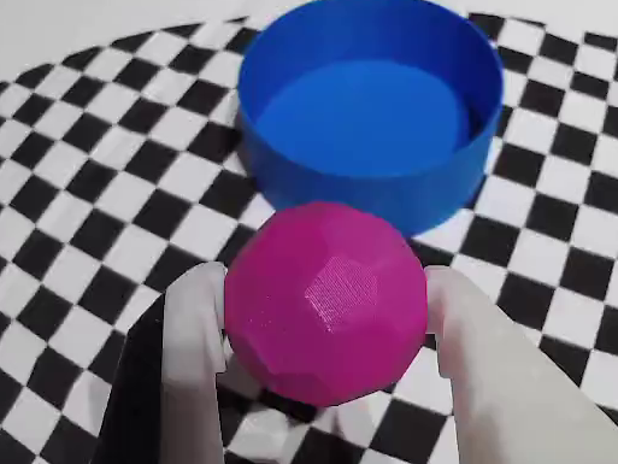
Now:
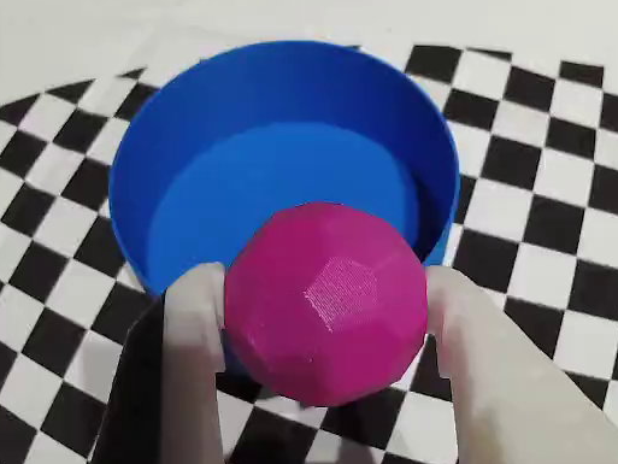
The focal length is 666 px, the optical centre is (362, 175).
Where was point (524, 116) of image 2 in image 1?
[554, 69]
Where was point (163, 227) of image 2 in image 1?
[266, 130]
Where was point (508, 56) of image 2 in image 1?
[544, 25]
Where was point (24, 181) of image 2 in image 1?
[141, 94]
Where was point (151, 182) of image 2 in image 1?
[260, 93]
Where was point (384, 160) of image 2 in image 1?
[445, 93]
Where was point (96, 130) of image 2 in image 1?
[206, 60]
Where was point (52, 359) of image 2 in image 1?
[162, 228]
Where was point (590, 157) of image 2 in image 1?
[606, 102]
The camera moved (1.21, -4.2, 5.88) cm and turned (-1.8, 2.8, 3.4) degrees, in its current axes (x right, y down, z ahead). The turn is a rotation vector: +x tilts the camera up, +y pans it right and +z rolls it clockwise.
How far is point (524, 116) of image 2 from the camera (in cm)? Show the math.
In image 1: (554, 69)
Lens distortion: too large to triangulate
Depth ≈ 24.4 cm
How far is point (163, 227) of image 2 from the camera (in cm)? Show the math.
In image 1: (266, 130)
Lens distortion: too large to triangulate
Depth ≈ 21.5 cm
